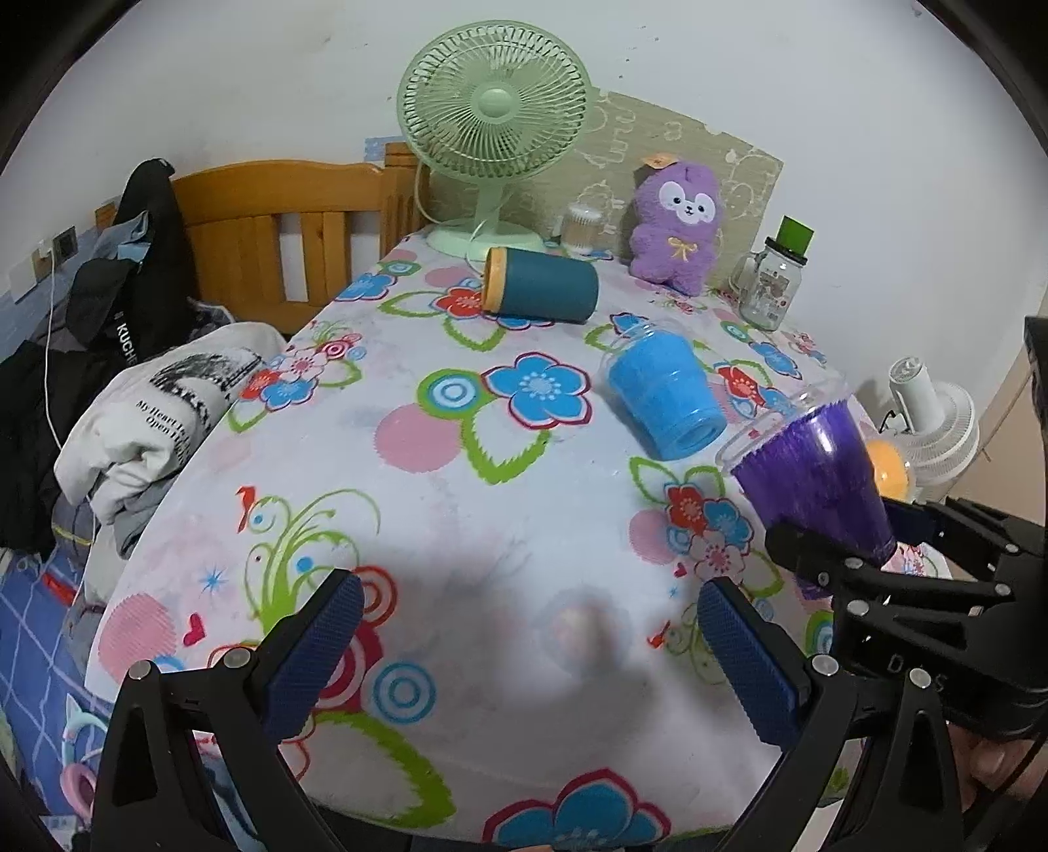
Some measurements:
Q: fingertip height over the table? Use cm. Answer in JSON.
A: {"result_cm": 6.2}
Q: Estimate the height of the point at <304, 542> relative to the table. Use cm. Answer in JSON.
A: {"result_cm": 0.0}
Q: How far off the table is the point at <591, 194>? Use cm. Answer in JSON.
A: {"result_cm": 9.7}
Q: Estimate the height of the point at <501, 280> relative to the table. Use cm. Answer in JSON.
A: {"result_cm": 4.1}
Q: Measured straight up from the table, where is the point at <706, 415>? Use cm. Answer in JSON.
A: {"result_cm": 4.8}
